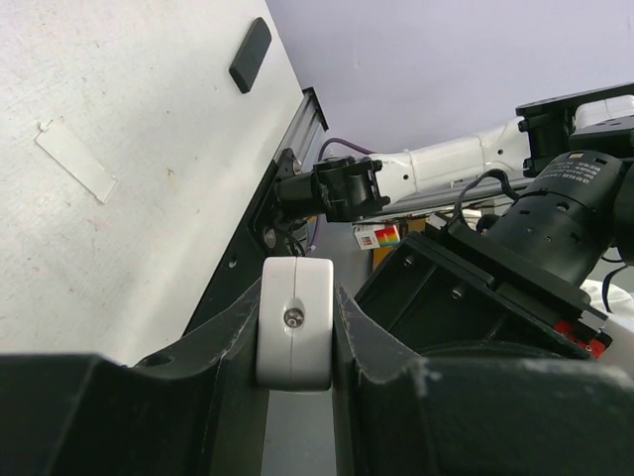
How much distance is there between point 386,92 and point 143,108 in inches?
20.34

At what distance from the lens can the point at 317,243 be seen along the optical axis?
0.691 m

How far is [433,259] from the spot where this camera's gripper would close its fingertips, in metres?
0.079

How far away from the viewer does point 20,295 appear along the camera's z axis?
0.234 meters

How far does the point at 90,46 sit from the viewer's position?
307mm

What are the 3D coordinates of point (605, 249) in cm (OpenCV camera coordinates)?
(16.3, 0.4, 21.6)

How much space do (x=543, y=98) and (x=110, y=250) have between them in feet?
2.497

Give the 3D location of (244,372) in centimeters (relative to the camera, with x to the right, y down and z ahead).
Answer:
(-1.6, 3.0, 8.9)

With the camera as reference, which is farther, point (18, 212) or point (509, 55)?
point (509, 55)

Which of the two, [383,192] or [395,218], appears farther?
[395,218]

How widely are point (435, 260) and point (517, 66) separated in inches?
25.74

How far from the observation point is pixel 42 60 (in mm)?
269

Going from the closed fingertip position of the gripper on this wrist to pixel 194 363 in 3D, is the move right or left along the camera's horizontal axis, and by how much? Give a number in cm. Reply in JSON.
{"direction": "left", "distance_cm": 1.7}

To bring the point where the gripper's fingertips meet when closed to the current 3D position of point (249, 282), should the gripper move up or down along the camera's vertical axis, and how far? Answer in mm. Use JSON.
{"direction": "down", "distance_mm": 31}

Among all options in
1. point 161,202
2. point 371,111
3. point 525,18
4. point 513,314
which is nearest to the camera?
point 513,314

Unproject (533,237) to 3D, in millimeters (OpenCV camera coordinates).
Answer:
(113, -3, 201)

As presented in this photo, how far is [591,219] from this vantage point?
0.207 m

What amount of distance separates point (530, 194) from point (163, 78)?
1.124ft

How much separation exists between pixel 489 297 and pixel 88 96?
0.315m

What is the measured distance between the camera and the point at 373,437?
5.4 centimetres

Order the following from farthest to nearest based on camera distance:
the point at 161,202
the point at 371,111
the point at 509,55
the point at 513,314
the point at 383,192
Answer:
the point at 371,111 > the point at 509,55 > the point at 383,192 > the point at 161,202 > the point at 513,314

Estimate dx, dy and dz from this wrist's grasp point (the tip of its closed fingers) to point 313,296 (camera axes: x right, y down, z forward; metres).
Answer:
(0.005, -0.003, -0.043)

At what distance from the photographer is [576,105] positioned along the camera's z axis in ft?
1.441

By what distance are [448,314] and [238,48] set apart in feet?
1.581

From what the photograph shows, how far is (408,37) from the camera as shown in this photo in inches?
26.29

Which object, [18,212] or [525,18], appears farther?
[525,18]

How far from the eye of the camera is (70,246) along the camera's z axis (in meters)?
0.268
